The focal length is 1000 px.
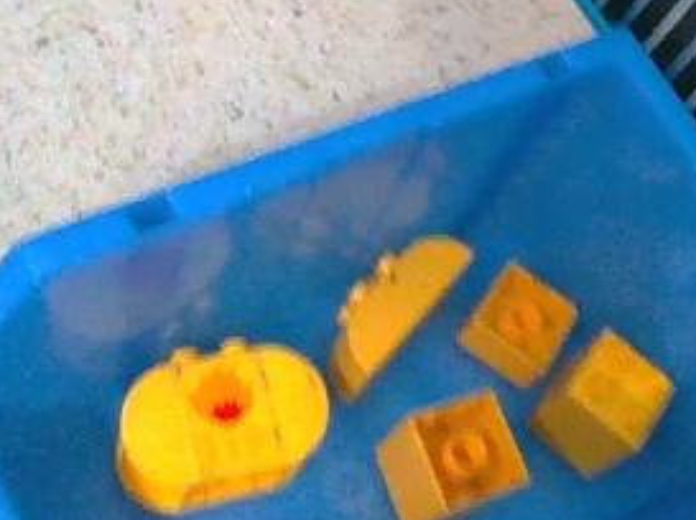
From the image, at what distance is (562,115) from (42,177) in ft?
0.61

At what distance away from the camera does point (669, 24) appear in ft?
1.54

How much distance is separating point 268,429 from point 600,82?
0.15m

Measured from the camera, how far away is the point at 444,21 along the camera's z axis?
0.46 metres

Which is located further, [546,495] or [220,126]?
[220,126]

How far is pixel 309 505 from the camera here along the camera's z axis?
33.9 centimetres

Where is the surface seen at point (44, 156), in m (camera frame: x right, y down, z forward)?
(-0.108, -0.038, 0.376)

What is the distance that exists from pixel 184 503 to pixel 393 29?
23.1cm

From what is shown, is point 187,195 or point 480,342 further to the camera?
point 480,342

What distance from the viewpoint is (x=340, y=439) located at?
1.155 feet

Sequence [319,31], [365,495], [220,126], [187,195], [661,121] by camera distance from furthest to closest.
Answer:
[319,31], [220,126], [365,495], [661,121], [187,195]

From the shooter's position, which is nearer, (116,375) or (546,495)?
(116,375)

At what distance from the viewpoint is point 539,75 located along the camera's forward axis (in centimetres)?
30.5

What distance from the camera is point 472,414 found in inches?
12.95

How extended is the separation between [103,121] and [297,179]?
149 millimetres

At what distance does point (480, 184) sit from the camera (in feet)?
1.17

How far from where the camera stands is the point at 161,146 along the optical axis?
0.39 m

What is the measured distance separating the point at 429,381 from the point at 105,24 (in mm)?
191

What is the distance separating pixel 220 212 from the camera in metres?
0.26

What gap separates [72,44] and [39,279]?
7.41 inches

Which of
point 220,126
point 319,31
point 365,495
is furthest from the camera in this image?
point 319,31

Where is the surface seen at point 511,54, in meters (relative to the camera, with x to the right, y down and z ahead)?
(0.076, -0.096, 0.459)

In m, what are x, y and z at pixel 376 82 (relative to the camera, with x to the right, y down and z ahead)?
(0.013, -0.077, 0.431)
